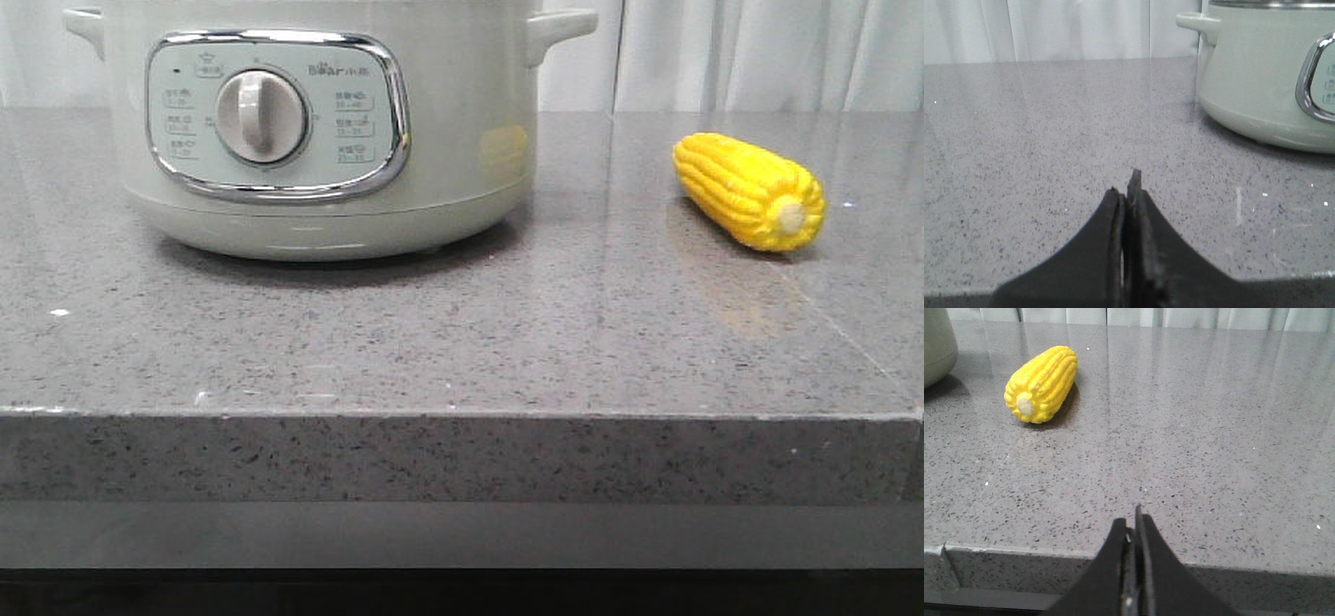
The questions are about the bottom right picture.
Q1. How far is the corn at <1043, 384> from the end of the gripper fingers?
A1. 21.0 centimeters away.

